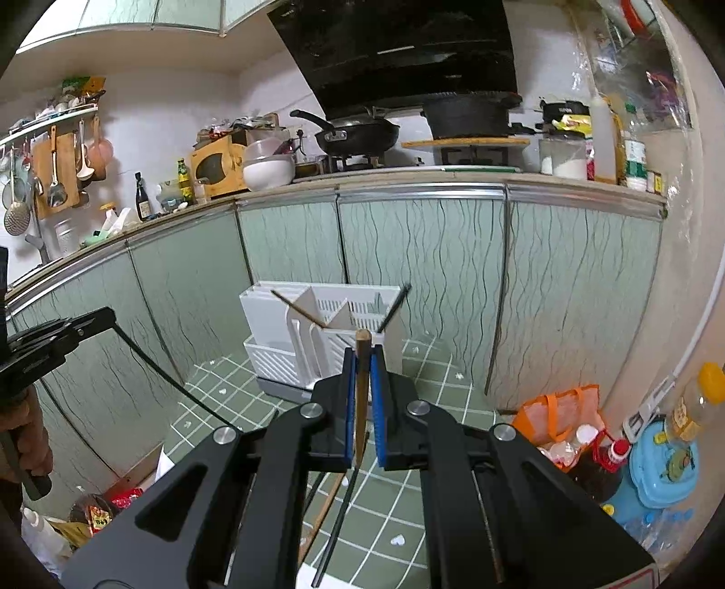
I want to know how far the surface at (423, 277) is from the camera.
725mm
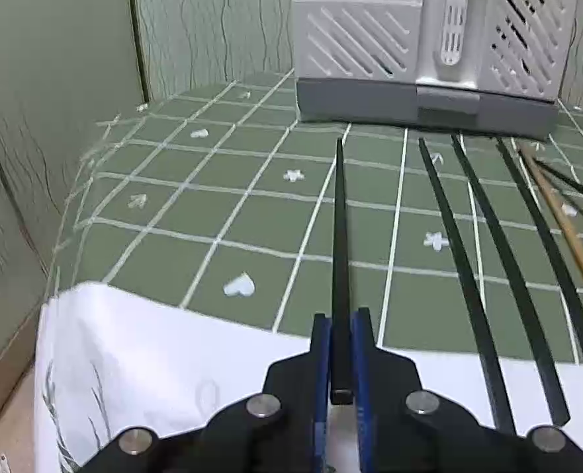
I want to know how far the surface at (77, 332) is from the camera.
187mm
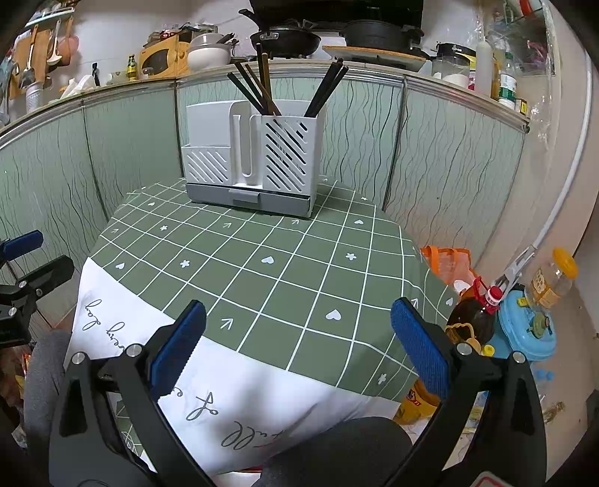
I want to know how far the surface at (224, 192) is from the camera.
376mm
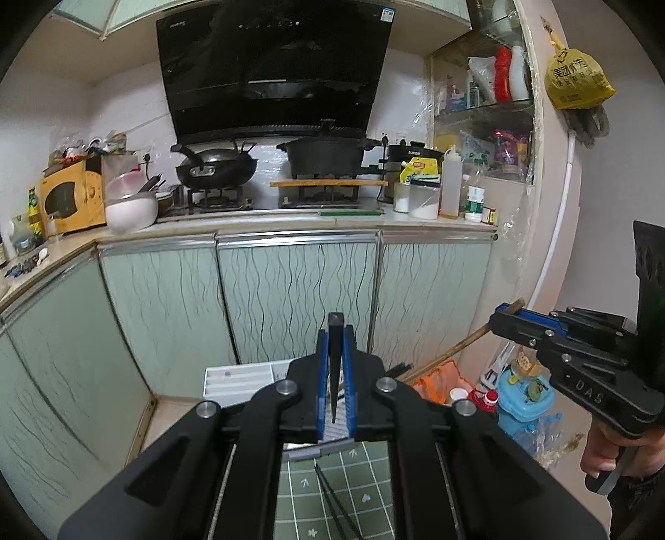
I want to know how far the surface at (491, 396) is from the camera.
626mm
